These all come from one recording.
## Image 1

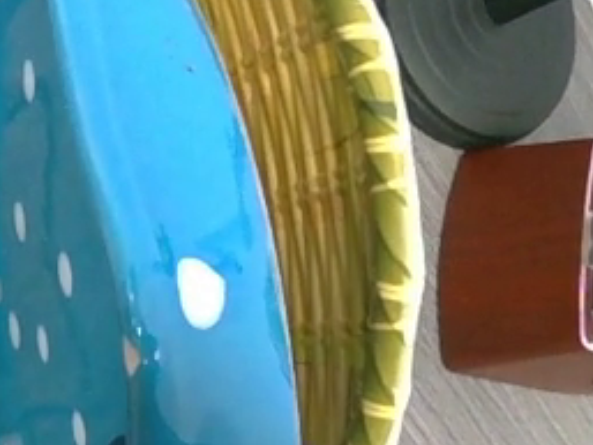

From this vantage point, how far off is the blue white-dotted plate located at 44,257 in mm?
It's 211 millimeters away.
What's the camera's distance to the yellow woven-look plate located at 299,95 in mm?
I'd estimate 190 millimeters.
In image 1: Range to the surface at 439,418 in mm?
The surface at 439,418 sits about 400 millimeters away.
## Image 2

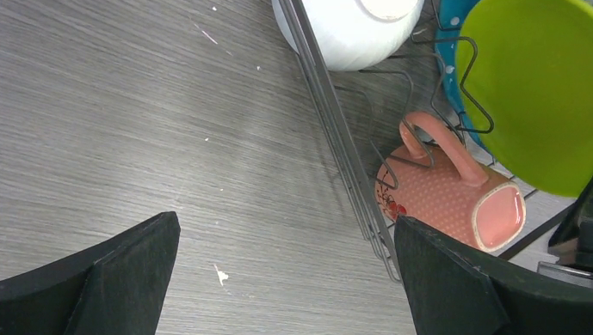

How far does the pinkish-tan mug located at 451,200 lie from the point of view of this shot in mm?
Close to 273 millimeters.
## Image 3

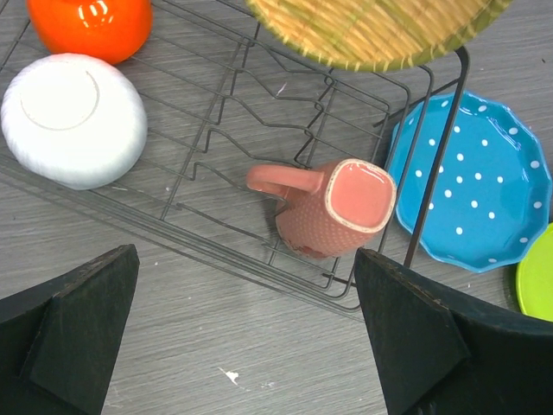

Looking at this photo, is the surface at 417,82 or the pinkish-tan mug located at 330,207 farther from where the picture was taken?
I'd go with the surface at 417,82.
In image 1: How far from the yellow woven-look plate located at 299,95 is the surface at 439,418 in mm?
That's roughly 240 millimeters.
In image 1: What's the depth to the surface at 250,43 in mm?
Roughly 198 millimeters.
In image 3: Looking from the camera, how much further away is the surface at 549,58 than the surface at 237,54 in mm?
The surface at 549,58 sits 92 millimeters further back.
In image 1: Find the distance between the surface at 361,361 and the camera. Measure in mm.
About 174 millimeters.
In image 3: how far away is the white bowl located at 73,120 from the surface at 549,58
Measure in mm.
They're about 561 millimeters apart.
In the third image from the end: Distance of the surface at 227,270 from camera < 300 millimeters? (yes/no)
yes
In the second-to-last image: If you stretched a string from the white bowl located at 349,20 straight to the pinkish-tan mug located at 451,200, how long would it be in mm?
That's roughly 147 millimeters.
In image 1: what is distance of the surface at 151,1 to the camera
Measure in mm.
That's 126 millimeters.
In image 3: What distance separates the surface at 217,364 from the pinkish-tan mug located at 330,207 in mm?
Around 195 millimeters, point to point.
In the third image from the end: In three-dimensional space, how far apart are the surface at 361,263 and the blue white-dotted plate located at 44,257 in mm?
Somewhere around 73 millimeters.
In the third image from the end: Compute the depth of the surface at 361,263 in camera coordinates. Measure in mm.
Somewhere near 178 millimeters.
